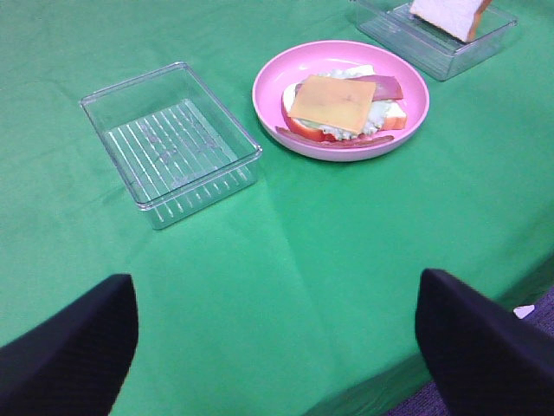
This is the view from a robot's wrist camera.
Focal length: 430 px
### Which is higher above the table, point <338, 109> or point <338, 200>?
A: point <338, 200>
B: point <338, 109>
B

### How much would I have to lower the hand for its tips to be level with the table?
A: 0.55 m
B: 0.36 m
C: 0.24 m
C

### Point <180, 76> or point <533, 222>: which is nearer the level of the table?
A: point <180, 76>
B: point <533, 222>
B

